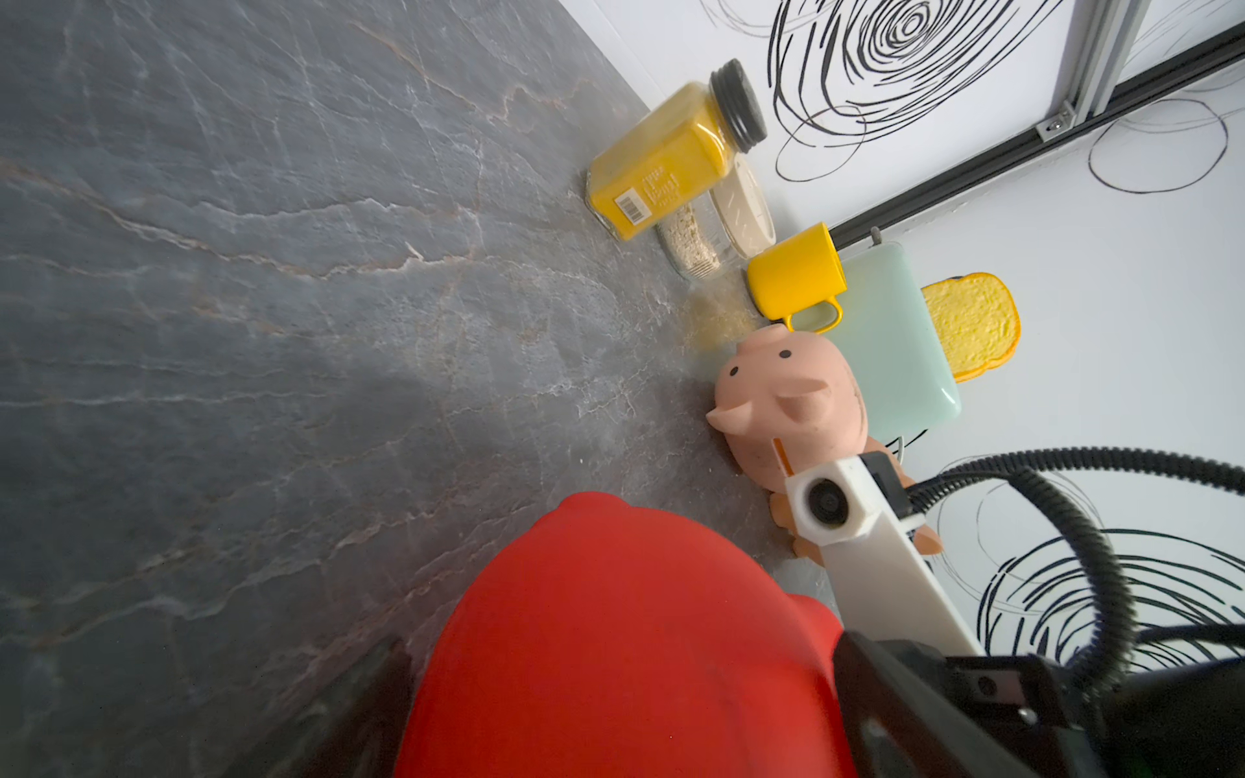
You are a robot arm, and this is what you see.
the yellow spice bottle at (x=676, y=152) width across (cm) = 5.3
